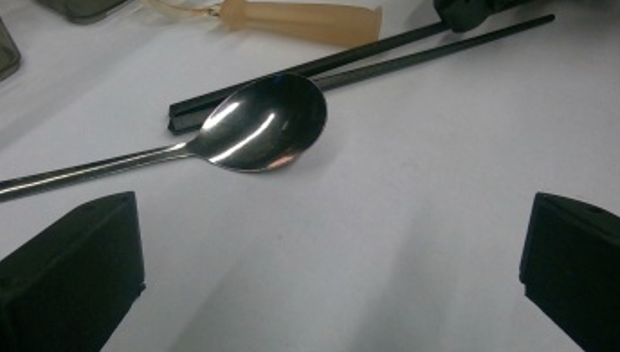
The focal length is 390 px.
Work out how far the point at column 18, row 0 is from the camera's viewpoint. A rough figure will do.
The point at column 18, row 0 sits about 8 inches away.
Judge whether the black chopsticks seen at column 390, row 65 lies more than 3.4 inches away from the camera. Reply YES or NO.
YES
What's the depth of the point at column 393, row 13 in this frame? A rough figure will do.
Its depth is about 9 inches.
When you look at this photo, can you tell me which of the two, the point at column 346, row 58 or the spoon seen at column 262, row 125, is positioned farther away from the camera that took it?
That's the point at column 346, row 58.
